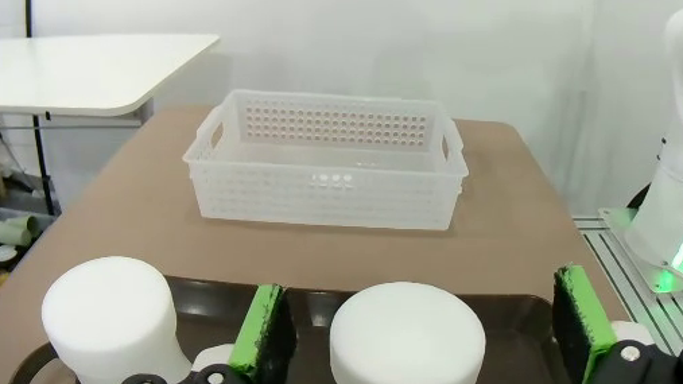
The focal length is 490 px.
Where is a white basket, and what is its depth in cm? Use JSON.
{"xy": [340, 143], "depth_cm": 66.8}
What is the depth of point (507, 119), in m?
1.50
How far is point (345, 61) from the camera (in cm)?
142.0
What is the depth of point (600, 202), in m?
1.61
